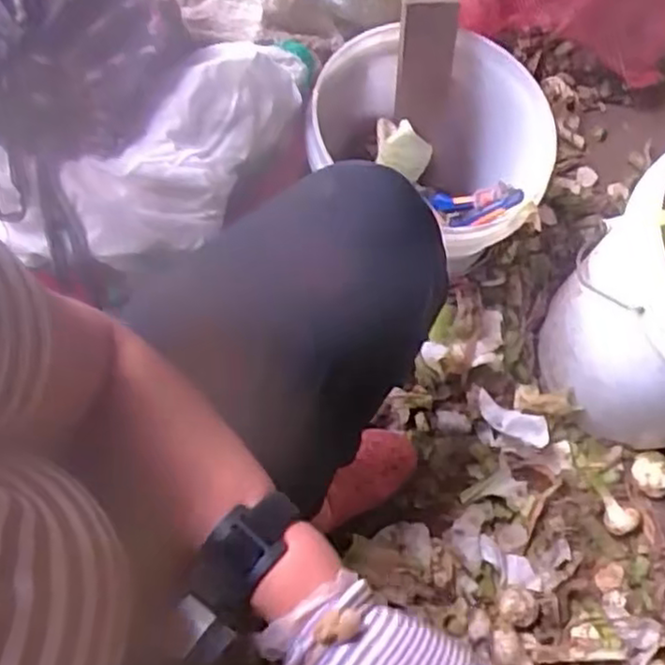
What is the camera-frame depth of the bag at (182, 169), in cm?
60.7
